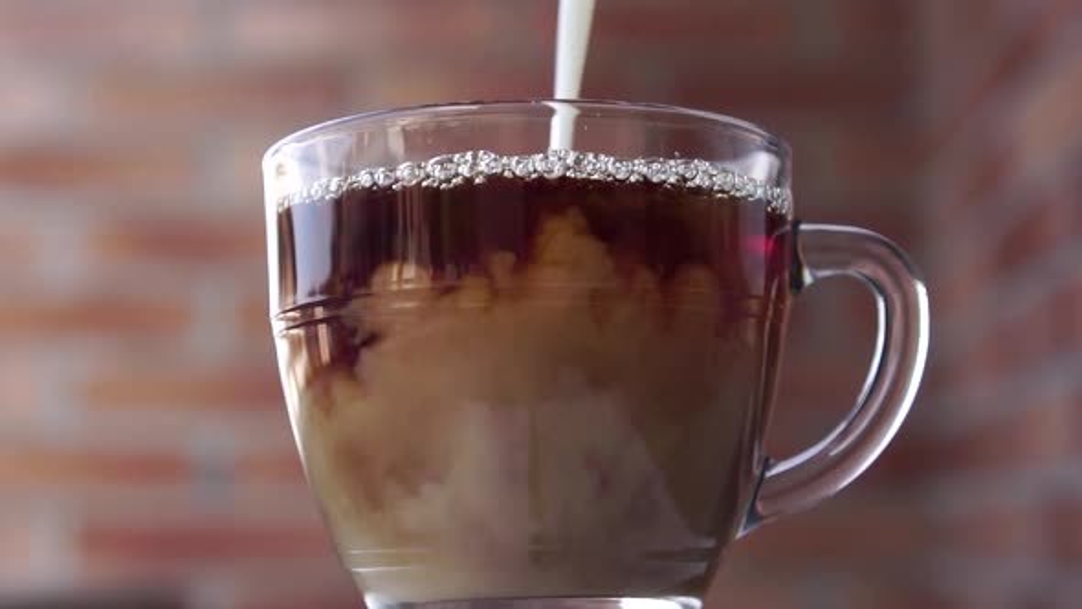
**The cup handle located at column 881, row 375 — depth (cm)? A rough figure will do. Spell it out.**
Forty centimetres.

**Estimate depth: the cup rim located at column 538, row 101. Answer in cm. A rough figure will do. Spell it out.**
Thirty-eight centimetres.

**Estimate the camera's range to the spot at column 424, row 277. Answer in cm. A rough figure will do. Spell it out.**
Thirty-seven centimetres.

**Is the gap between the camera and the spot at column 453, row 514 smaller than 20 centimetres? Return a boolean.**
False

**Depth of the spot at column 694, row 420 from the viewer (cm)? A rough figure will do. Spell it out.**
Thirty-eight centimetres.

